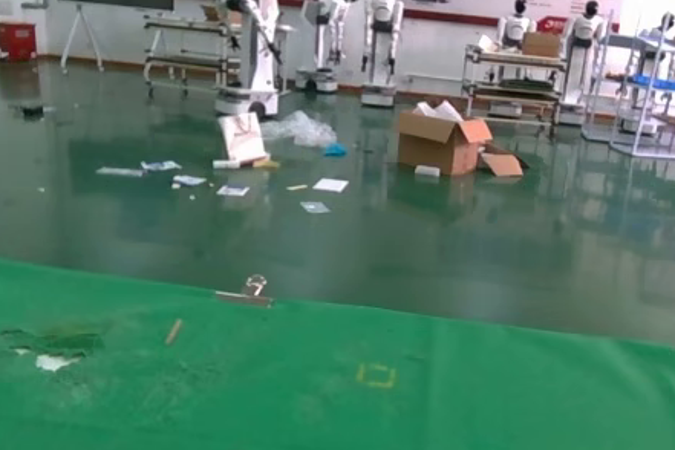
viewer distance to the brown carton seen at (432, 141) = 4.20 m
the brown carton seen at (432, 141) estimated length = 0.57 m
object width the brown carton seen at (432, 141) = 0.36 m
